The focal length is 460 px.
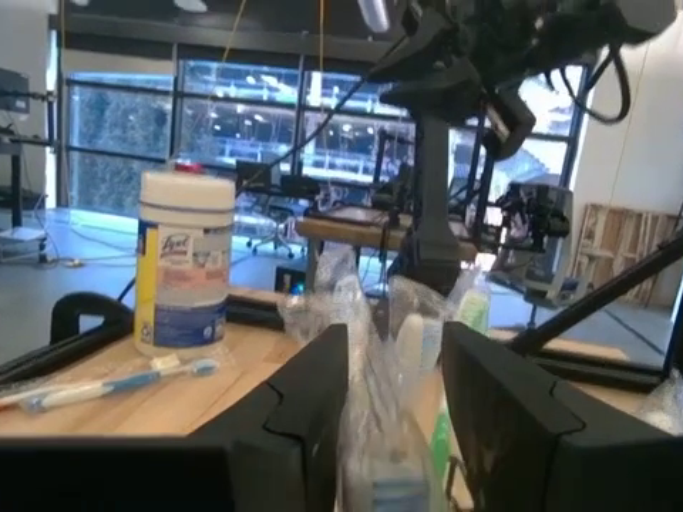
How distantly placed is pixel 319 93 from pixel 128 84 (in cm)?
211.7

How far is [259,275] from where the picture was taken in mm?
4223

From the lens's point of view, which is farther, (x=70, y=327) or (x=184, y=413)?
(x=70, y=327)

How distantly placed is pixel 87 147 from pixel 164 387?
5604 millimetres

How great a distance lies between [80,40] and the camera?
508.1 centimetres

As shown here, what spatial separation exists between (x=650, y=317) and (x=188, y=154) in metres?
4.998

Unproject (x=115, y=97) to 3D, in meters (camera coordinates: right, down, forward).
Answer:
(-2.467, -1.737, 5.113)

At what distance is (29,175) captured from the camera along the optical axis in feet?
14.906

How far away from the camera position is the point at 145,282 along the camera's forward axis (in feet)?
1.723

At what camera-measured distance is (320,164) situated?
4.810 metres

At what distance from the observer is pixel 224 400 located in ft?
1.551

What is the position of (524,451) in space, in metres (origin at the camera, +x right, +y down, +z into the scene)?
(0.027, 0.028, 0.065)

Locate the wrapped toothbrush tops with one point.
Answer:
[397,334]

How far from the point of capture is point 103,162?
5226 millimetres

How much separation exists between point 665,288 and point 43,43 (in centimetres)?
676.0

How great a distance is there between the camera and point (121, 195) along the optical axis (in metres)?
5.254

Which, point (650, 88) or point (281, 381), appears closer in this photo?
point (281, 381)

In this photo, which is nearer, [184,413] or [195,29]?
[184,413]
